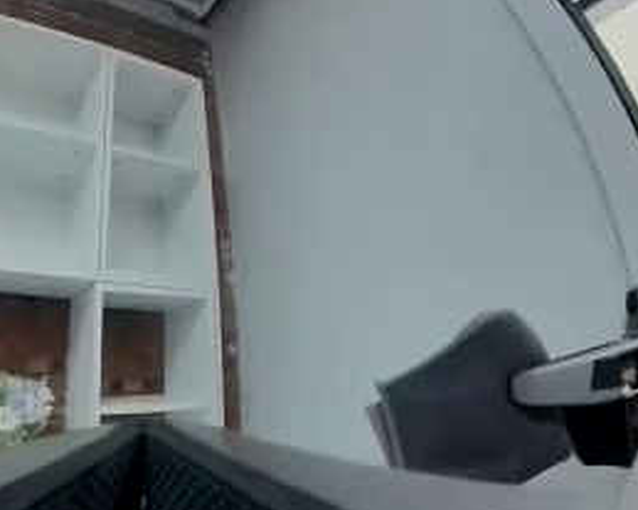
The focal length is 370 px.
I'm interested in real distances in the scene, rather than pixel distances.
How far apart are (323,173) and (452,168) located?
38.8cm

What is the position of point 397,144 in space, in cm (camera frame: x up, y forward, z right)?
(30.0, 107.7, 22.7)

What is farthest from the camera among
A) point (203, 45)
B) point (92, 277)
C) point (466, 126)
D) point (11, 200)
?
point (203, 45)

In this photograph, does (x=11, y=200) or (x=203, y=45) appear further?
(x=203, y=45)

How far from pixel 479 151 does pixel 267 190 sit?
2.261 ft

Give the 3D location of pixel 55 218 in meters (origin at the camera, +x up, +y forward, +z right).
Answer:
(0.100, 0.804, -0.678)

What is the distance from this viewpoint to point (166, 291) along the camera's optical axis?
29.84 inches

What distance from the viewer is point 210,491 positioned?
0.07m

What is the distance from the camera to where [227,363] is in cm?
123.6

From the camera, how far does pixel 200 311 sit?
33.45 inches

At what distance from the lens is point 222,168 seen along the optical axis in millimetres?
1473

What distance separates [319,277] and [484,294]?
455mm

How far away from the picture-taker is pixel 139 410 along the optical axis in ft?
2.46

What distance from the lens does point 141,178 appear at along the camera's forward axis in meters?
0.90

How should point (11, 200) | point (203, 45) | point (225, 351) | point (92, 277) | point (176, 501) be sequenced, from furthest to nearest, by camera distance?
point (203, 45)
point (225, 351)
point (11, 200)
point (92, 277)
point (176, 501)

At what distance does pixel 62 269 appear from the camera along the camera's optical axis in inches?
22.96

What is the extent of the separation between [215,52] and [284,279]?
1193mm

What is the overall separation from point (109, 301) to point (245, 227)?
672 mm

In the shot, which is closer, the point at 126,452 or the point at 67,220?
the point at 126,452

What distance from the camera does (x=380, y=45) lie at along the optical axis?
1135 millimetres

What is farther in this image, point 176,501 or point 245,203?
point 245,203

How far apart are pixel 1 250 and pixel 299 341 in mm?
893

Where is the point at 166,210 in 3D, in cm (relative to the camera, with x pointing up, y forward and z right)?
(13.5, 104.2, -44.3)
